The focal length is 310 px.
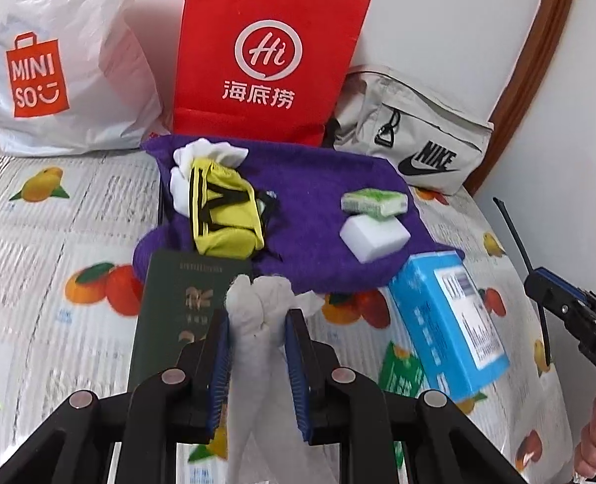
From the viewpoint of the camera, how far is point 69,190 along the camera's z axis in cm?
27.8

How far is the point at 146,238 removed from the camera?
235 mm

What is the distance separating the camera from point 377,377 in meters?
0.266

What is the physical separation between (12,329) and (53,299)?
51 mm

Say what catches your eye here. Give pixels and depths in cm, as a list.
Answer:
- red paper bag (266,50): 32.9 cm
- white sock (261,318): 11.7 cm
- yellow garment (224,214): 29.3 cm
- purple towel (311,214): 38.0 cm

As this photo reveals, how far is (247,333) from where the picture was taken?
113 mm

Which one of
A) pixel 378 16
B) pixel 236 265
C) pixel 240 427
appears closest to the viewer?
pixel 240 427

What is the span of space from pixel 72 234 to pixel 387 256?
0.351 metres

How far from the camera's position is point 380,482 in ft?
0.141

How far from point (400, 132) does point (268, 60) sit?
0.778ft

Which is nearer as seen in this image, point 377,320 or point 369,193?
point 377,320

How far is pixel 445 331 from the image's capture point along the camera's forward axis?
0.261 meters

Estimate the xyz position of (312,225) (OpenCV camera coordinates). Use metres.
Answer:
(0.018, -0.019, 0.366)

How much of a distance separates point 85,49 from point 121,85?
71mm

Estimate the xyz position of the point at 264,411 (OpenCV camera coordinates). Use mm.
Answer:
(-11, 66, 105)

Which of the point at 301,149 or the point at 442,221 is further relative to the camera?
the point at 442,221

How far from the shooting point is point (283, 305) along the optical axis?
0.419 feet

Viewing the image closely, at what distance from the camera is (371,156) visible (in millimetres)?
472
